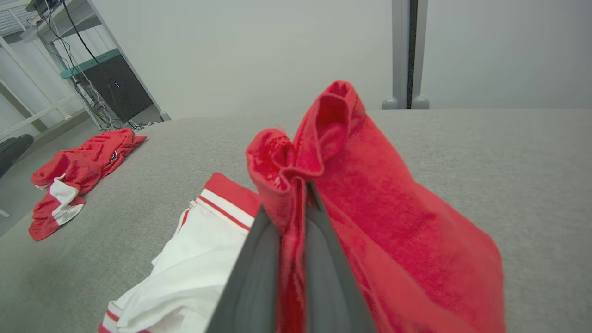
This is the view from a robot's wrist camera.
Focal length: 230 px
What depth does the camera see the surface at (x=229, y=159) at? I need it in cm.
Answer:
~31.8 cm
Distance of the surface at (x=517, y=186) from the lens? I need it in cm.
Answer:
~17.9 cm
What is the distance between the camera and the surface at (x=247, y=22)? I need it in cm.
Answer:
~60.7 cm
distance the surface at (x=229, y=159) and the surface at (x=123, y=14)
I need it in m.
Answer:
~0.839 m
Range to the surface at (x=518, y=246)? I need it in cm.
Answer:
~14.4 cm
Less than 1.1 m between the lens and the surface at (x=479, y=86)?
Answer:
yes
